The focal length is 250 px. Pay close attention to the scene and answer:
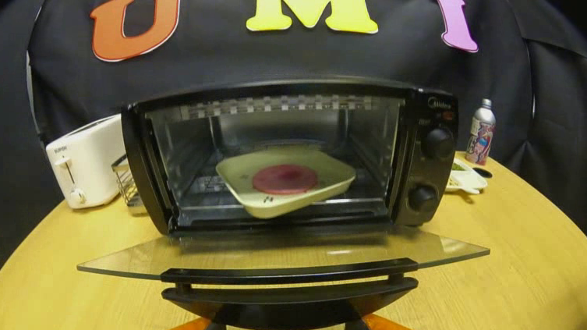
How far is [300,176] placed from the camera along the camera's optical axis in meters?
0.285

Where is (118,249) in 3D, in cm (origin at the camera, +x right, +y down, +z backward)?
(-23.4, 11.4, -25.3)

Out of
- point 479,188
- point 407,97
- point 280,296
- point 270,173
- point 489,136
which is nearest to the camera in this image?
point 280,296

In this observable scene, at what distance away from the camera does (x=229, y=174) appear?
29.0cm

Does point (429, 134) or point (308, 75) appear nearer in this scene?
point (429, 134)

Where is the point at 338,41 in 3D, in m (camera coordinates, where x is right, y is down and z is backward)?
(0.111, -0.355, -0.547)

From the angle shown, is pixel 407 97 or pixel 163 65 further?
pixel 163 65

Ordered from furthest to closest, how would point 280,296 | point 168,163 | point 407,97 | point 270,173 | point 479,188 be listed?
1. point 479,188
2. point 270,173
3. point 168,163
4. point 407,97
5. point 280,296

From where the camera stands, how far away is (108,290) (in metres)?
0.186

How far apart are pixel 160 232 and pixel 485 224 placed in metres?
0.442

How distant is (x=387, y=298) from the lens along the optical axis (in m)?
0.095

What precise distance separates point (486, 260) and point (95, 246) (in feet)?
1.726

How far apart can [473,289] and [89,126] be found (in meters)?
0.699

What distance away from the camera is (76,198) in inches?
12.30

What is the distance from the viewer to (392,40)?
55.4 centimetres

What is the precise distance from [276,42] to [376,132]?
407 mm

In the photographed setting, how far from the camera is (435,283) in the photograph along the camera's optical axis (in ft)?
0.644

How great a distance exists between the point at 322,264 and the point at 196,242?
14.8 centimetres

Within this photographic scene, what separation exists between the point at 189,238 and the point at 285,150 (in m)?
0.183

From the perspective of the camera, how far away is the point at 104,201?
1.143 feet

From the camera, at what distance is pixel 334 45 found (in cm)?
54.9

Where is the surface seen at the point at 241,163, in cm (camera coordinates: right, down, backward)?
(-6.6, -0.3, -31.4)

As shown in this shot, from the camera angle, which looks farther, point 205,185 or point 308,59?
point 308,59
